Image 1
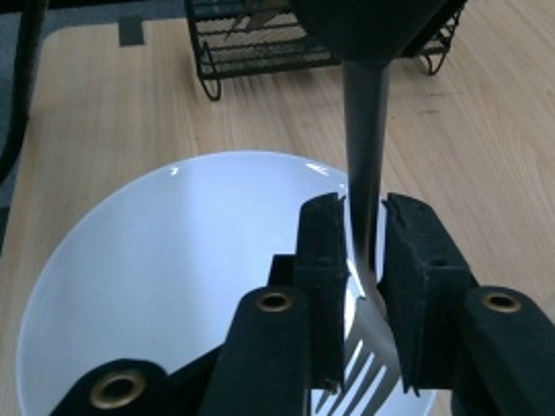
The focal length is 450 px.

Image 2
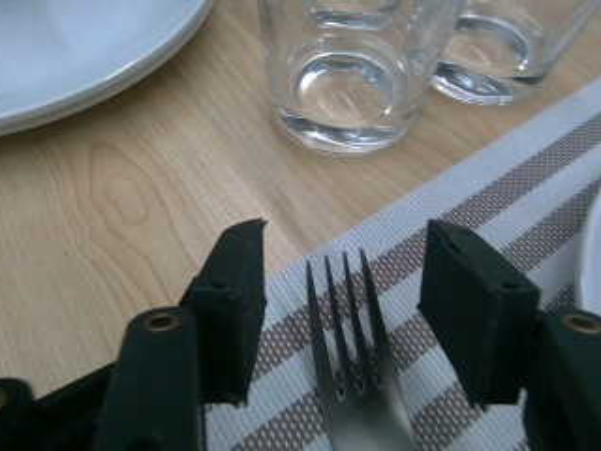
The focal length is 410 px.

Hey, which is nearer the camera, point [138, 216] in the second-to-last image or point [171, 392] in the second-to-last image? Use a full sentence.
Between point [138, 216] in the second-to-last image and point [171, 392] in the second-to-last image, the one more in the foreground is point [171, 392] in the second-to-last image.
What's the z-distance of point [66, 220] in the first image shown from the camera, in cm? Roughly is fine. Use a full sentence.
The distance from the camera to point [66, 220] in the first image shown is 29 cm.
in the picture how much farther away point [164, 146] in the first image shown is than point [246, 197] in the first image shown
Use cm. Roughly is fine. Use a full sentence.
Along the optical axis, point [164, 146] in the first image shown is offset behind point [246, 197] in the first image shown by 5 cm.
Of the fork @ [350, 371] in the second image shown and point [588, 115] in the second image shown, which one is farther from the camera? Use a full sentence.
Checking point [588, 115] in the second image shown against the fork @ [350, 371] in the second image shown, the farther from the camera turns out to be point [588, 115] in the second image shown.
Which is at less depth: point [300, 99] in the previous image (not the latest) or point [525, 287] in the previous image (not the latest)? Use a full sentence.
Between point [525, 287] in the previous image (not the latest) and point [300, 99] in the previous image (not the latest), the nearer to the camera turns out to be point [525, 287] in the previous image (not the latest).
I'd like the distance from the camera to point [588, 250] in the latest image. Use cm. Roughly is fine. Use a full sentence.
Seen from the camera, point [588, 250] in the latest image lies at a depth of 12 cm.
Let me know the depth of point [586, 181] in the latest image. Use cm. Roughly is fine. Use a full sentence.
Point [586, 181] in the latest image has a depth from the camera of 16 cm.
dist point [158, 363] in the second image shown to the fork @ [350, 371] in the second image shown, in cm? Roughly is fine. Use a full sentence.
In the real scene, point [158, 363] in the second image shown and the fork @ [350, 371] in the second image shown are separated by 8 cm, point to point.
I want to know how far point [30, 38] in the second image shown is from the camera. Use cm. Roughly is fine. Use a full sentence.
The scene depth at point [30, 38] in the second image shown is 19 cm.
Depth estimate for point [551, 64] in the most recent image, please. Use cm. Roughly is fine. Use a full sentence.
From the lens, point [551, 64] in the most recent image is about 17 cm away.
